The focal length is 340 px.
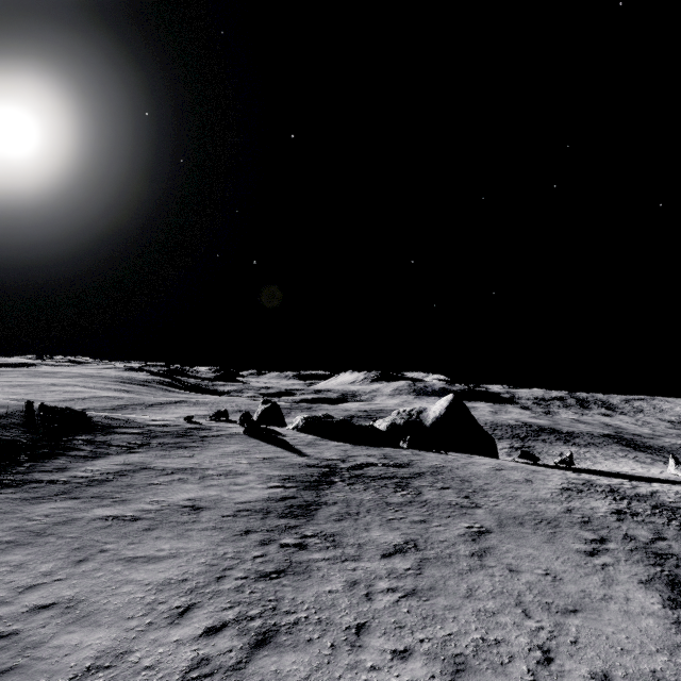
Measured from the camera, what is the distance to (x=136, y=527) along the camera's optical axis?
472 inches

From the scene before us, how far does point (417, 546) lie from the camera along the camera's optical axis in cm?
1221

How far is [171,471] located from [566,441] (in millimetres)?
80954

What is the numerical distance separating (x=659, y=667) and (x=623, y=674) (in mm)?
1027

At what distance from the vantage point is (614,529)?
49.7 ft

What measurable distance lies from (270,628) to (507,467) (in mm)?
23224

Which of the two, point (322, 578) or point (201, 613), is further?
point (322, 578)

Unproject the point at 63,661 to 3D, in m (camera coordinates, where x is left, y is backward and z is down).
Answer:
(5.30, -6.51, 6.13)

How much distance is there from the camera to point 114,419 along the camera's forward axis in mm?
27359

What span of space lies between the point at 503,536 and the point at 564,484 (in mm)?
11759

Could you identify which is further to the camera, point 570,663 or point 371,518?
point 371,518

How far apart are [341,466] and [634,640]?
1522 centimetres

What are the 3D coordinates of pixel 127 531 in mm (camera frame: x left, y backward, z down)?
(7303, -11656, 6538)

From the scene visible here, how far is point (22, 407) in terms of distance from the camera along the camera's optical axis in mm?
24938

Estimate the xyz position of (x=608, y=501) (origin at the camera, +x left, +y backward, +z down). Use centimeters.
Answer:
(-1504, -1914, 906)

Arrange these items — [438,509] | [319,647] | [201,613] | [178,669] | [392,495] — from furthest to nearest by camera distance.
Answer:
[392,495] > [438,509] > [201,613] > [319,647] > [178,669]

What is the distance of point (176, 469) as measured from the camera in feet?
59.8

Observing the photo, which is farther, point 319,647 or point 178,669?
point 319,647

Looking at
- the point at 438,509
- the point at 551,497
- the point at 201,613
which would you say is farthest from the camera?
the point at 551,497

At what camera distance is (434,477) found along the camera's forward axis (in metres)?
21.1

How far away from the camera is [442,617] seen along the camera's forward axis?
853cm

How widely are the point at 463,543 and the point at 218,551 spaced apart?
8.73 meters

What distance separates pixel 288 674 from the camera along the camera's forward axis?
6.58 meters
